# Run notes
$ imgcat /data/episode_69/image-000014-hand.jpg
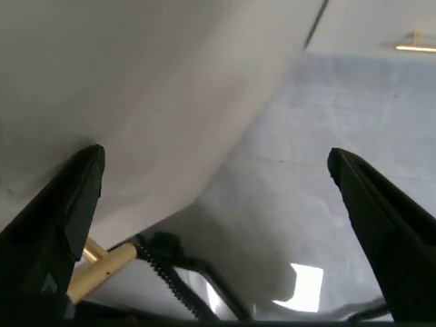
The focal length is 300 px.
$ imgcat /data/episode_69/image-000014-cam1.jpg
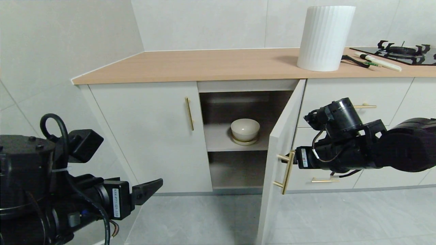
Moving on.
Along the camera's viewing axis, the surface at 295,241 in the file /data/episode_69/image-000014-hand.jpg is 71.6 centimeters out.
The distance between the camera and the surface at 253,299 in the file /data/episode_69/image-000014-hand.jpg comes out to 73.4 centimeters.
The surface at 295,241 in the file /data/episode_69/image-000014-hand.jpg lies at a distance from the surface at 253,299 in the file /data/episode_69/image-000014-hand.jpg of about 17.8 centimeters.
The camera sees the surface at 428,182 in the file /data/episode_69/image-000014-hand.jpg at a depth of 69.0 centimeters.
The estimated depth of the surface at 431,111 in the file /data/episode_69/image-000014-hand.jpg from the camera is 69.1 centimeters.
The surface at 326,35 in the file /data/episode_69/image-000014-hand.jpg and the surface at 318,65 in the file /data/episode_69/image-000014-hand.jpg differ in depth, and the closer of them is the surface at 326,35 in the file /data/episode_69/image-000014-hand.jpg.
